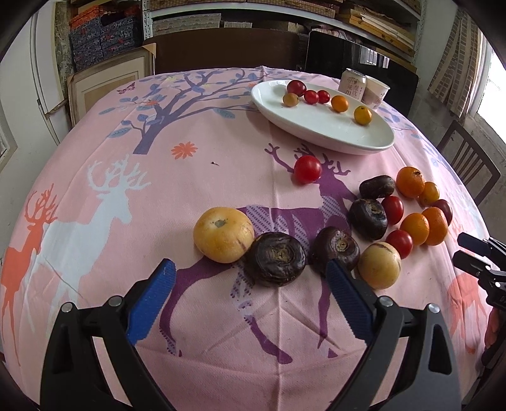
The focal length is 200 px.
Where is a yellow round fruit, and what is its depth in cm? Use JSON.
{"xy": [224, 235], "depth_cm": 12.5}
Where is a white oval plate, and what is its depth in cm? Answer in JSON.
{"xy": [326, 126], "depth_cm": 27.7}
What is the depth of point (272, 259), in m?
0.13
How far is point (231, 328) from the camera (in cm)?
11.5
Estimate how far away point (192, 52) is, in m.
0.79
